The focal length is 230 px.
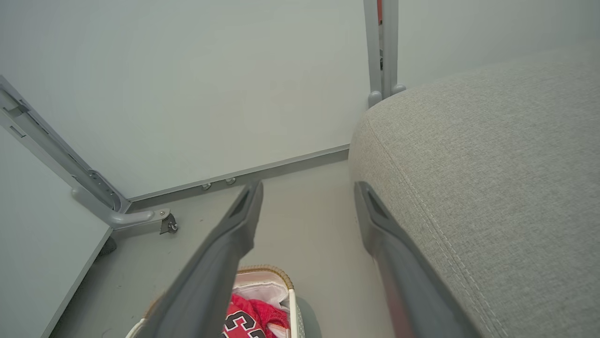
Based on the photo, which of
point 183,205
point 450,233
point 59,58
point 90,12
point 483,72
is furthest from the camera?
point 183,205

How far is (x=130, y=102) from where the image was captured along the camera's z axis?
0.63m

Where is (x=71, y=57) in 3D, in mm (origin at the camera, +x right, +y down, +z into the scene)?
(-566, -276, 544)

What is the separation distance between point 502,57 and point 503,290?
728mm

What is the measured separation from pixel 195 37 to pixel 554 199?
0.67 meters

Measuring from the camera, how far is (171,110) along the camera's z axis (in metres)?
0.65

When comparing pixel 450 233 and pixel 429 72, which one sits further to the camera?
pixel 429 72

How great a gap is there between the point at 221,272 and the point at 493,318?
0.20 metres

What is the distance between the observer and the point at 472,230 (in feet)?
0.64

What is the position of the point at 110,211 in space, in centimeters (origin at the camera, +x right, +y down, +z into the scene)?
(-60.8, 13.7, 72.7)

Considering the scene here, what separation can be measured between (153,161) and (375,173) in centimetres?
73.1

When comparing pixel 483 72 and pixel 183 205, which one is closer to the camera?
pixel 483 72

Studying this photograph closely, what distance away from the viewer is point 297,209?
0.70 metres

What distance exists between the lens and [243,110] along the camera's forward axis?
66.5 centimetres

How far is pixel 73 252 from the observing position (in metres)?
0.61

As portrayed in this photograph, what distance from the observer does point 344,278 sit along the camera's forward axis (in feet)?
1.69

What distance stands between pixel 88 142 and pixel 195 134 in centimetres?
33.8

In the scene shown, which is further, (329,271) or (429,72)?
(429,72)

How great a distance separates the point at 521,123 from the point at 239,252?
1.036 feet

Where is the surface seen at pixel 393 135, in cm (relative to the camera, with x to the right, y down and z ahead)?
(13.3, -4.6, 32.1)

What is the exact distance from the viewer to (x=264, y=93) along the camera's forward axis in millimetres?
639

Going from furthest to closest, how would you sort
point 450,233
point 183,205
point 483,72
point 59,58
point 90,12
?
point 183,205
point 59,58
point 90,12
point 483,72
point 450,233

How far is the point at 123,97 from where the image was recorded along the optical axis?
61.7 cm
